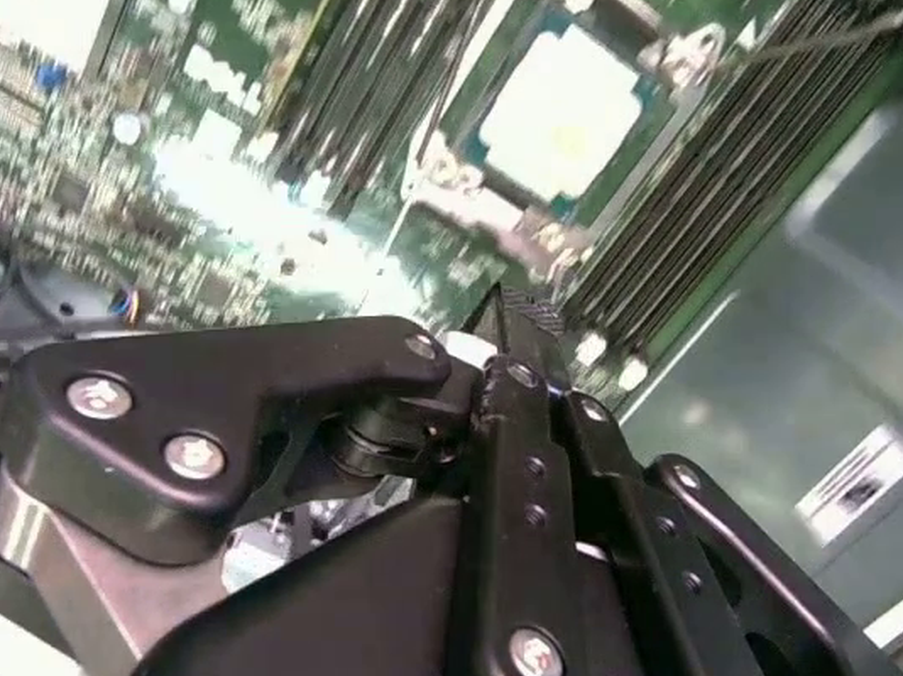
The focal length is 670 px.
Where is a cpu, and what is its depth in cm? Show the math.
Location: (558, 114)
Edge pixels: (516, 182), (606, 51)
Apparent span = √((606 − 516)² + (182 − 51)²) = 159 px
Actual span ≈ 5.1 cm
Distance = focal length × actual span ÷ apparent span = 670 × 5.1 ÷ 159 = 21.5 cm
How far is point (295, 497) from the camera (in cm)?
10.7
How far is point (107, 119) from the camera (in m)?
0.227
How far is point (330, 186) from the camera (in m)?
0.227
